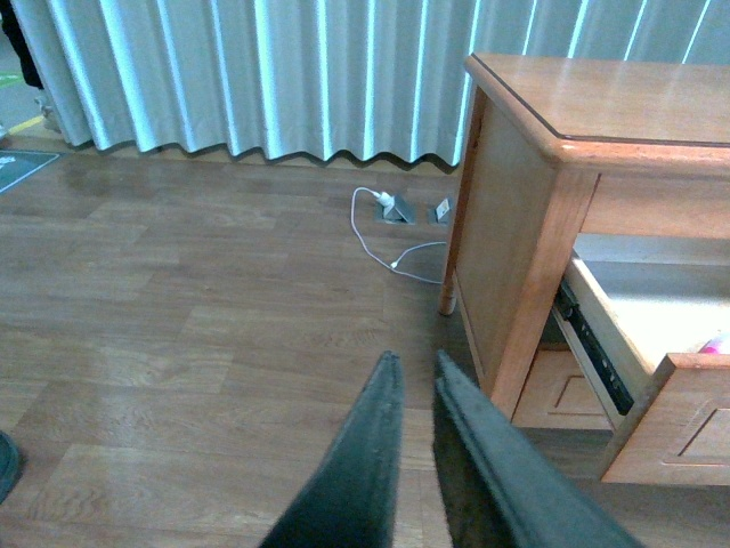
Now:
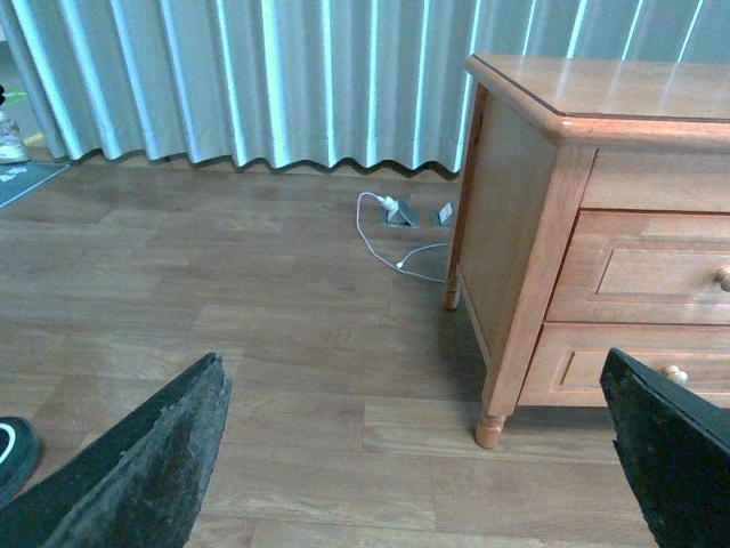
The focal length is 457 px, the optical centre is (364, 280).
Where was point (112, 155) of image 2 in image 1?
[102, 146]
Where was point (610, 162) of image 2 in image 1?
[614, 187]
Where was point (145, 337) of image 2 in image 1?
[132, 340]
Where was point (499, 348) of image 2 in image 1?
[492, 370]
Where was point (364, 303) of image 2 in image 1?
[357, 306]
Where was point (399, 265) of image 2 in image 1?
[394, 265]
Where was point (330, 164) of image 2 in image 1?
[325, 157]
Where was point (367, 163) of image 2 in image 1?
[364, 156]
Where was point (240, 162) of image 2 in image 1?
[234, 152]
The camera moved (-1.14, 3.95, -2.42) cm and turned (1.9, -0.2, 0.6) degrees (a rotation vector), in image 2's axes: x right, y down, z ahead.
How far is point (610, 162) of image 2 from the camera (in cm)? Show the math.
Match in image 1: (614, 187)
Lens distortion: small
Corrected for the turn = (614, 187) rotated by (-1.9, 0.2, -0.6) degrees = (614, 200)
Disparity in y = 200 - 162 = 38 px
Pixels from centre = 200 - 280 = -80 px
Depth = (focal length * move down - pixels from centre * move ahead) / disparity = (457 * 3.95 - (-80) * (-2.42)) / 38 = (1805.15 - 193.6) / 38 = 1611.55 / 38 = 42.4 cm
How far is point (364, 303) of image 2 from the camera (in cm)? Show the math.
Match in image 1: (357, 306)
Lens distortion: small
Corrected for the turn = (357, 306) rotated by (-1.9, 0.2, -0.6) degrees = (359, 321)
Disparity in y = 321 - 303 = 18 px
Pixels from centre = 321 - 280 = 41 px
Depth = (focal length * move down - pixels from centre * move ahead) / disparity = (457 * 3.95 - 41 * (-2.42)) / 18 = (1805.15 - (-99.22)) / 18 = 1904.37 / 18 = 105.8 cm
